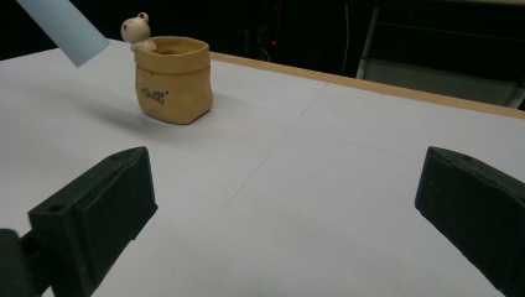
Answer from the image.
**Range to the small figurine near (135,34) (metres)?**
0.256 m.

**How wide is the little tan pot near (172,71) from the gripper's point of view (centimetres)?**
7.8 cm.

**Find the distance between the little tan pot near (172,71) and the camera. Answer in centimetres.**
25.9 cm.

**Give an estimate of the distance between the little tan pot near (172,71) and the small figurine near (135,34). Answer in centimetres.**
5.0 cm.

